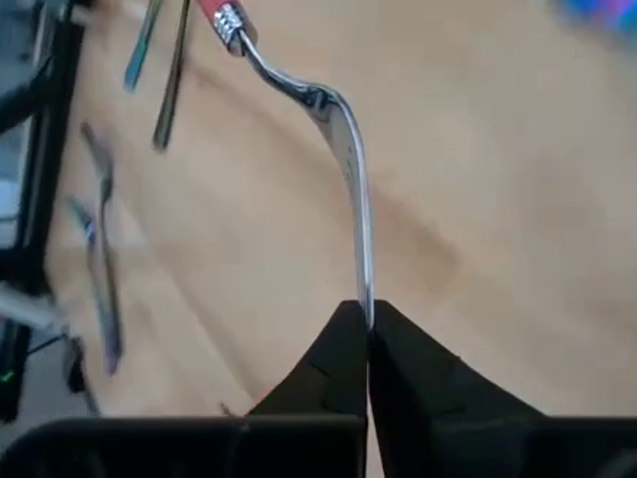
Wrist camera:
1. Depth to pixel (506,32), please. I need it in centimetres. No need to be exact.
15 centimetres
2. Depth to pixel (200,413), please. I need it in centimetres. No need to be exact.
30 centimetres
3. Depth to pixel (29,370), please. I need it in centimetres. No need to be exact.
64 centimetres
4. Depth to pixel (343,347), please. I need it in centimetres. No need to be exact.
8 centimetres
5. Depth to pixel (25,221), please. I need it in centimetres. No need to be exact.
56 centimetres
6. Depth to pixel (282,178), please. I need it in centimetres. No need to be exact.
24 centimetres
